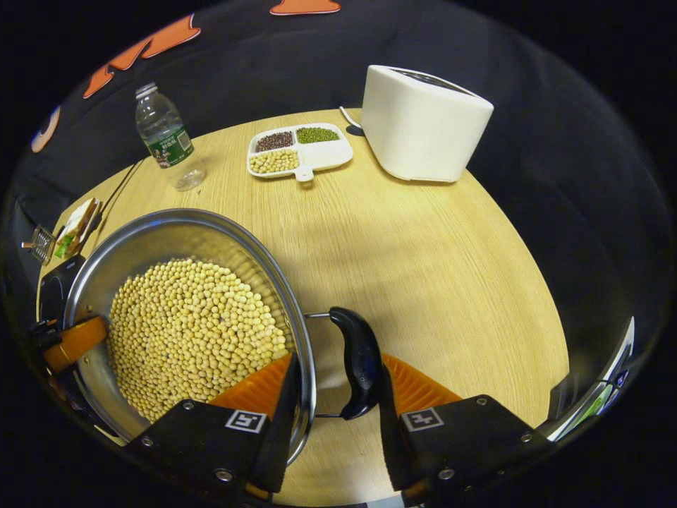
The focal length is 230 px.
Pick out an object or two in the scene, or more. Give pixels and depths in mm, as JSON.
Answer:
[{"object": "pot", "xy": [161, 233], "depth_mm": 168}]

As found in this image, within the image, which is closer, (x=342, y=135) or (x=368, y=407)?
(x=368, y=407)

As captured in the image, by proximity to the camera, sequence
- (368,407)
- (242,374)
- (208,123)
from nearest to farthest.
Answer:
(368,407) → (242,374) → (208,123)

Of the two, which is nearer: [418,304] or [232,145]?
[418,304]

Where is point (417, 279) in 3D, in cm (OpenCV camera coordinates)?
(7.7, 2.6, 21.8)

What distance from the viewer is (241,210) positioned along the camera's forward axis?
0.264 meters

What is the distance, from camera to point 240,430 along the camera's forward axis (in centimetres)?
5.2

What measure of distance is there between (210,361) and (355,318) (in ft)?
0.422

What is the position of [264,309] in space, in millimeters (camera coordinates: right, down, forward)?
(-61, 50, 178)

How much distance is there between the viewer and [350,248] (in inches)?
9.27

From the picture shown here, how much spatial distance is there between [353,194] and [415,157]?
0.310 ft

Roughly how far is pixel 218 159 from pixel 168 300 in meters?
0.288

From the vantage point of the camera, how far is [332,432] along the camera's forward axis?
0.448ft

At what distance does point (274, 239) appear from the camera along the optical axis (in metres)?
0.240

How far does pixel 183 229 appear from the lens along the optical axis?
0.170 m

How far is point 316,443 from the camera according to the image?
12.9 cm

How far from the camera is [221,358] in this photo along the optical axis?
0.153m

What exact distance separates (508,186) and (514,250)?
1.157 feet
